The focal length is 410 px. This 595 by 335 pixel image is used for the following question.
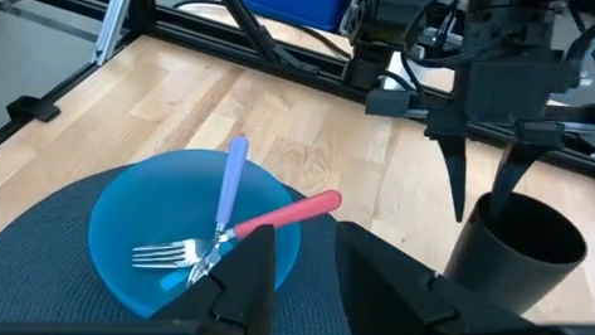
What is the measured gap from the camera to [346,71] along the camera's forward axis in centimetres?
60.8

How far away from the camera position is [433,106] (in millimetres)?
314

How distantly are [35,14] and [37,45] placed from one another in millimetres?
338

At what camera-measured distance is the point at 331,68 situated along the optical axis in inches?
25.10

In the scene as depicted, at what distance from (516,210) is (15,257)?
0.43 metres

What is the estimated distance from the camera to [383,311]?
7.5 cm

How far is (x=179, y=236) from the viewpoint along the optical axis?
0.39 meters

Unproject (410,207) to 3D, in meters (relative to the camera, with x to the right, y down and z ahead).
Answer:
(0.130, 0.046, 0.485)

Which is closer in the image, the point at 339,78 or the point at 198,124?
the point at 198,124

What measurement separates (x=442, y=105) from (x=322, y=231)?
0.603 ft

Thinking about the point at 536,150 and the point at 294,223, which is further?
the point at 294,223

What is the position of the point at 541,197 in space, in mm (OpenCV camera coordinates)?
(308, 38, 542)

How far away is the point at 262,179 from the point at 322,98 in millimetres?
259

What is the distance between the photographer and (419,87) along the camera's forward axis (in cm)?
62.5

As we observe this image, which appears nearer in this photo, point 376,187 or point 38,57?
point 376,187

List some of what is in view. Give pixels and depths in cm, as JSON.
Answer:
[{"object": "lavender-handled fork", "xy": [225, 197], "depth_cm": 36.9}, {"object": "coral-red-handled utensil", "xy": [293, 212], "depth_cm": 34.8}, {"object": "dark cup", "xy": [515, 253], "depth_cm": 29.7}, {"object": "blue bowl", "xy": [132, 253], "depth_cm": 35.8}]

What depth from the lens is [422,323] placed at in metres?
0.06

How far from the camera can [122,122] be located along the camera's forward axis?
1.612 feet
